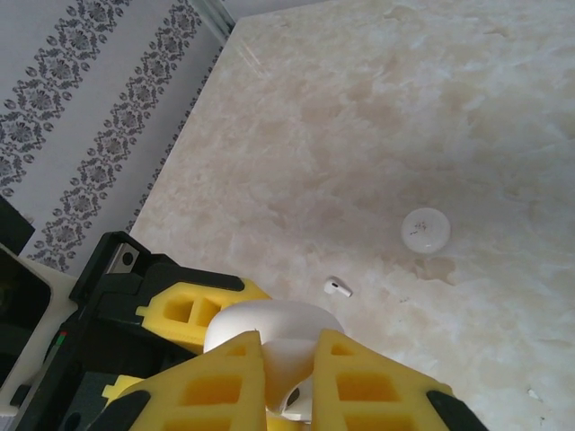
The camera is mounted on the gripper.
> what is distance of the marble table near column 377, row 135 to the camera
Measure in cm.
around 46.0cm
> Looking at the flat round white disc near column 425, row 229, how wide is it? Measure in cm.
around 4.8cm
